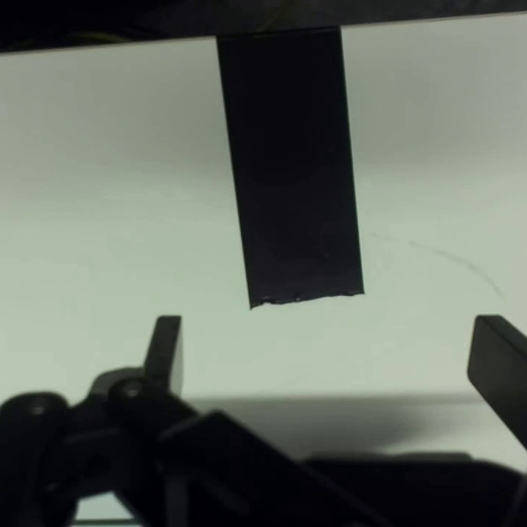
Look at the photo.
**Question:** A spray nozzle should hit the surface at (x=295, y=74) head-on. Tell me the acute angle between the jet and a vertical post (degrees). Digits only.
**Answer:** 1

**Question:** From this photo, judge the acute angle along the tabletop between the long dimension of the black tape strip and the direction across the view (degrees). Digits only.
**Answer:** 83

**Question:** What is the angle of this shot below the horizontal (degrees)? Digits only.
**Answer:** 77

